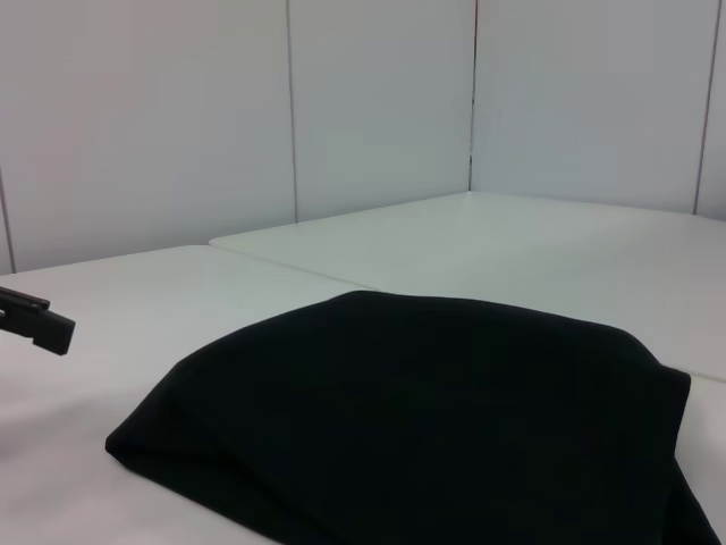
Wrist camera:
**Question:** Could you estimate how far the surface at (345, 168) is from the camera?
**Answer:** Its depth is about 111.3 cm.

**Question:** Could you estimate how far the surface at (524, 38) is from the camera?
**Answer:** Its depth is about 115.9 cm.

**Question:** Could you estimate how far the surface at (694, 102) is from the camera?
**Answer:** Its depth is about 100.1 cm.

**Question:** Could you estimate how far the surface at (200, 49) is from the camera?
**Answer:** Its depth is about 91.4 cm.

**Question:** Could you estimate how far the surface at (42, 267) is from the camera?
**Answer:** Its depth is about 85.1 cm.

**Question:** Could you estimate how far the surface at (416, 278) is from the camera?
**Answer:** Its depth is about 71.7 cm.

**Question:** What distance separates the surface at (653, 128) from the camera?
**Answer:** About 105.0 cm from the camera.

